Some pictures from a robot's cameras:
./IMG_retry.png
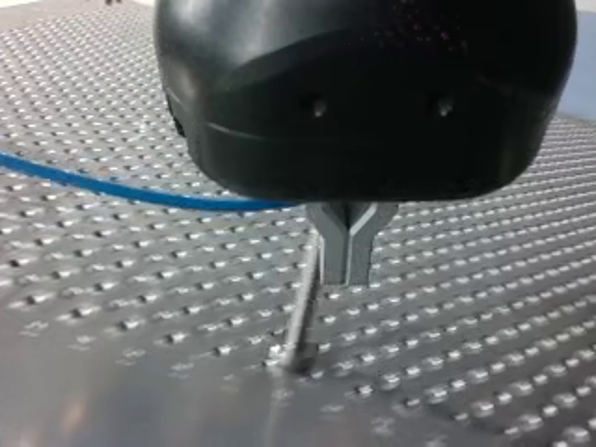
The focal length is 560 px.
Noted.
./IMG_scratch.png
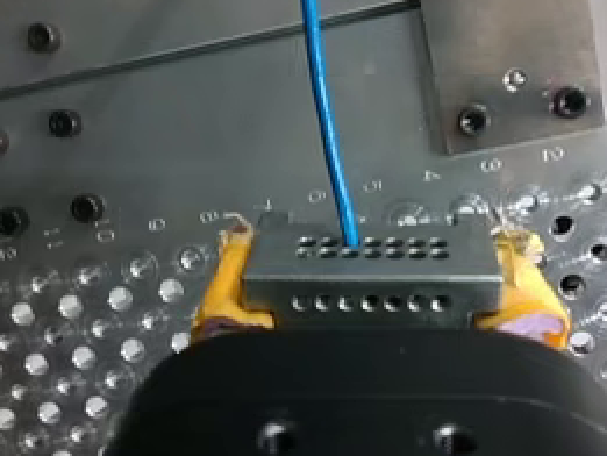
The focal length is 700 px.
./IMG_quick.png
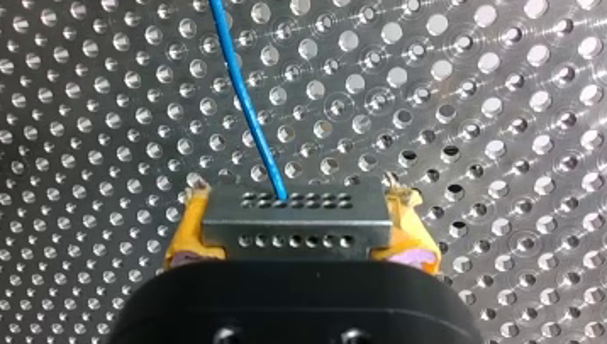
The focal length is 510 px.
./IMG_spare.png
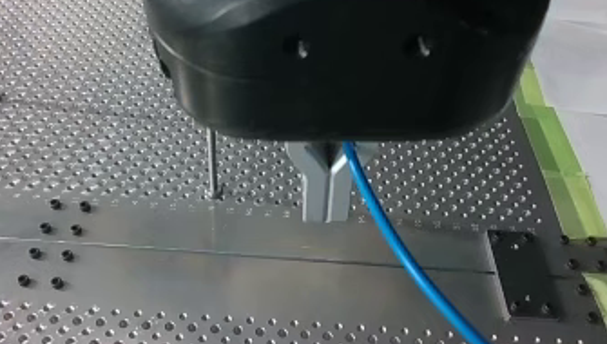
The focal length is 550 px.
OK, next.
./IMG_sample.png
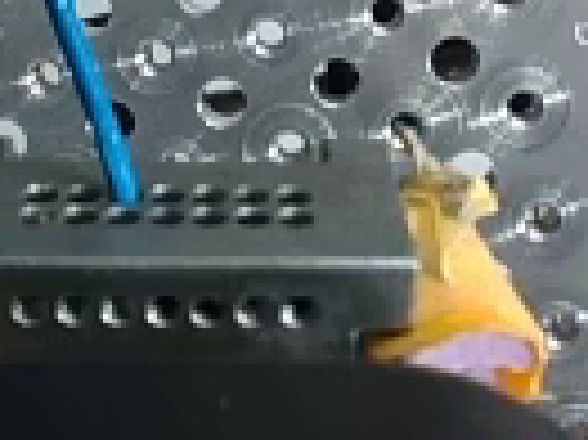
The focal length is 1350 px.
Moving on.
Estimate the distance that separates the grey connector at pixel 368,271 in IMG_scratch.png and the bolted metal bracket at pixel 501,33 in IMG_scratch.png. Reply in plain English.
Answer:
Around 14 cm, point to point.
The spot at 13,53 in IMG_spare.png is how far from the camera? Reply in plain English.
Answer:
Estimated at 72 cm.
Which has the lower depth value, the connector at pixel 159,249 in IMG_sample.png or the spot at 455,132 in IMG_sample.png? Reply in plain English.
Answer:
The connector at pixel 159,249 in IMG_sample.png is closest.
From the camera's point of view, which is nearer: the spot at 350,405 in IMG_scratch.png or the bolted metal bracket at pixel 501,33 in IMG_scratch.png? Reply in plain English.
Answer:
The nearer one is the spot at 350,405 in IMG_scratch.png.
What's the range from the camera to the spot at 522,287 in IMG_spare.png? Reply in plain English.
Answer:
Close to 54 cm.
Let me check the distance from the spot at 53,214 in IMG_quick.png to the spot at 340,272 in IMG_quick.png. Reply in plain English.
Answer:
Estimated: 29 cm.
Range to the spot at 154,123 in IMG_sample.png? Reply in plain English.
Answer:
About 24 cm.
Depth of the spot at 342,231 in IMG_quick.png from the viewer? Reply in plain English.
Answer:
Depth: 11 cm.
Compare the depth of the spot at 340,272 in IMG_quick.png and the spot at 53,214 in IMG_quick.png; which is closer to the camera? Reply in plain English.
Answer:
The spot at 340,272 in IMG_quick.png sits closer.
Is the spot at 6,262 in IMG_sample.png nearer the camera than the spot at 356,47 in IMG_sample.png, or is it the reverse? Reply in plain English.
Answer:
That's the spot at 6,262 in IMG_sample.png.
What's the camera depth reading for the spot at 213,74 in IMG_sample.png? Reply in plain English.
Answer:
The spot at 213,74 in IMG_sample.png sits about 24 cm away.
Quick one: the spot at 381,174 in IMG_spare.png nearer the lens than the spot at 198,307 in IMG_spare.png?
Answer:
no
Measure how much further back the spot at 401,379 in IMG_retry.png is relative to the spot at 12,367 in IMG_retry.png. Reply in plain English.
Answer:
That's about 4 cm.
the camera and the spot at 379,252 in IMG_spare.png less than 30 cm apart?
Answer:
no
